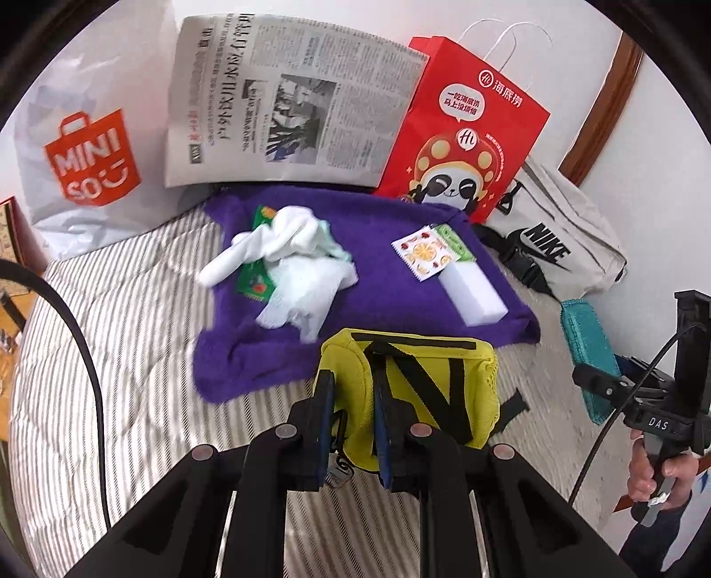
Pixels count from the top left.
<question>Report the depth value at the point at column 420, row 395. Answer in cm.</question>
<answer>12.5 cm or so.</answer>
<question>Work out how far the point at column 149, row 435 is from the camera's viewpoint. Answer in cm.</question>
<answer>About 13.6 cm.</answer>
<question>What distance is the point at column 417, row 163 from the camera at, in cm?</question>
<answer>Roughly 31.9 cm from the viewpoint.</answer>
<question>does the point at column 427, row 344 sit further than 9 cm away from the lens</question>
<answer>Yes.</answer>
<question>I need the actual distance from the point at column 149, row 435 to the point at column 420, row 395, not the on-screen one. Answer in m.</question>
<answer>That's roughly 0.180 m.</answer>
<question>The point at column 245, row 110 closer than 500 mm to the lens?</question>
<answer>Yes.</answer>
